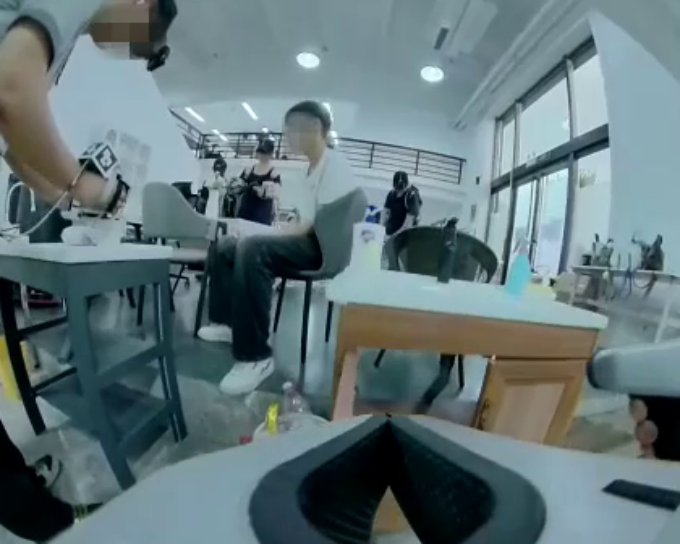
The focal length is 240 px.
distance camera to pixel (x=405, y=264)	1.11 m
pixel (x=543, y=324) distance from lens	0.36 m
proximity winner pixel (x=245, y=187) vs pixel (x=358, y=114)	pixel (x=245, y=187)
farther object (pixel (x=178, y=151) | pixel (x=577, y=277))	pixel (x=178, y=151)
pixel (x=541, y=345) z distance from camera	0.37 m
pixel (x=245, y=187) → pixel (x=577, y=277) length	3.39 m
